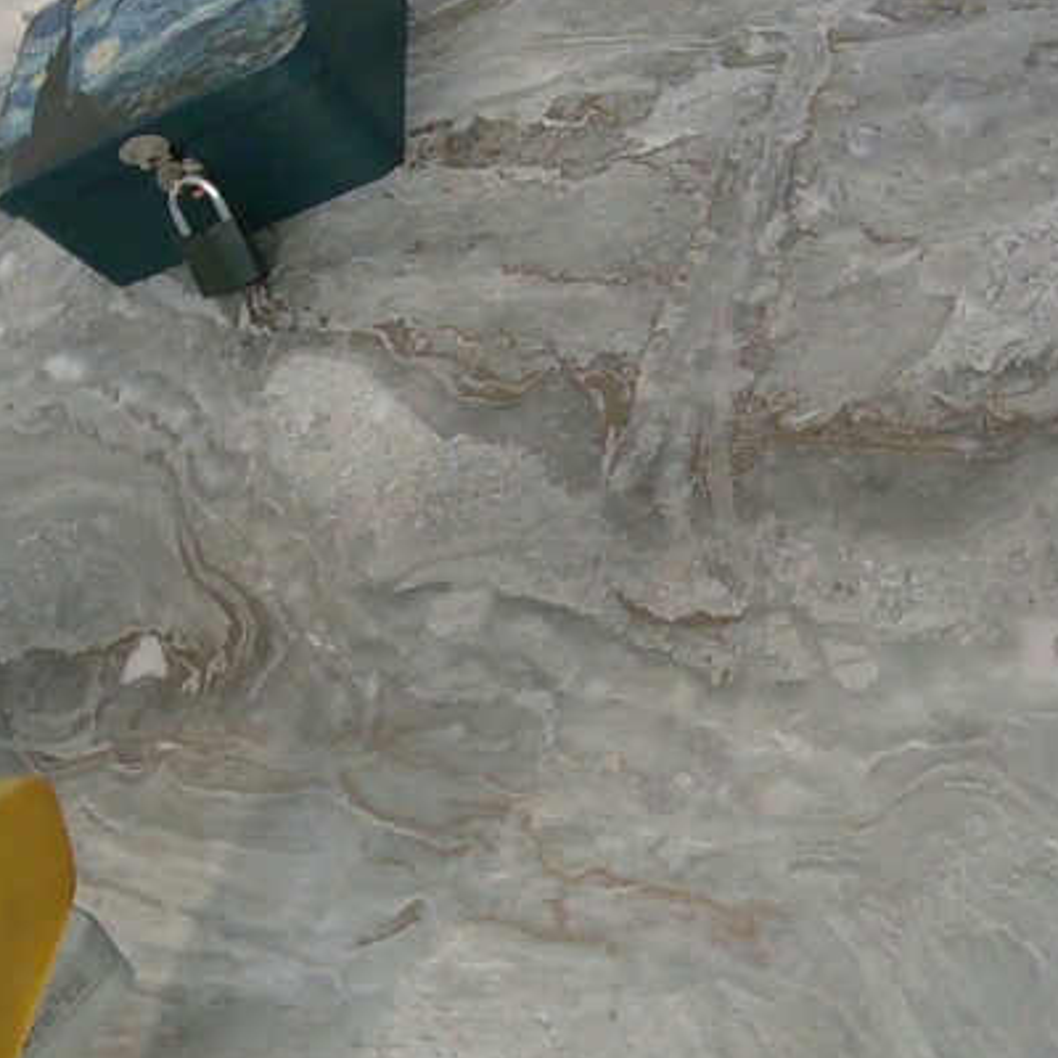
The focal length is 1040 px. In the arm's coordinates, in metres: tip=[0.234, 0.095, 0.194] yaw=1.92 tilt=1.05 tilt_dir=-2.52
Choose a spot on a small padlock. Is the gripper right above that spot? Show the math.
Small padlock: at (215, 249)
Spot straight below the gripper: (928, 958)
Offset right in the picture ≈ -0.235 m
Offset up in the picture ≈ 0.280 m
Picture right, in the arm's axes = (cos(yaw), sin(yaw)) = (cos(1.92), sin(1.92)) = (-0.342, 0.940)
Picture up, in the arm's axes = (-sin(yaw), cos(yaw)) = (-0.940, -0.342)
Move = offset right × picture right + offset up × picture up = -0.235 × (-0.342, 0.940) + 0.280 × (-0.940, -0.342) = (-0.183, -0.317) m
Goal = tip + move = (0.234, 0.095) + (-0.183, -0.317) = (0.051, -0.222) m
Distance to move = √((-0.183)² + (-0.317)²) = 0.366 m
Lined up (within 0.02 m)? 0.366 ≥ 0.02, so no
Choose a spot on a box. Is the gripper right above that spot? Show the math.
Box: at (207, 25)
Spot straight below the gripper: (928, 958)
Offset right in the picture ≈ -0.205 m
Offset up in the picture ≈ 0.348 m
Picture right, in the arm's axes = (cos(yaw), sin(yaw)) = (cos(1.92), sin(1.92)) = (-0.342, 0.940)
Picture up, in the arm's axes = (-sin(yaw), cos(yaw)) = (-0.940, -0.342)
Move = offset right × picture right + offset up × picture up = -0.205 × (-0.342, 0.940) + 0.348 × (-0.940, -0.342) = (-0.257, -0.312) m
Goal = tip + move = (0.234, 0.095) + (-0.257, -0.312) = (-0.023, -0.217) m
Distance to move = √((-0.257)² + (-0.312)²) = 0.404 m
Lined up (within 0.02 m)? 0.404 ≥ 0.02, so no
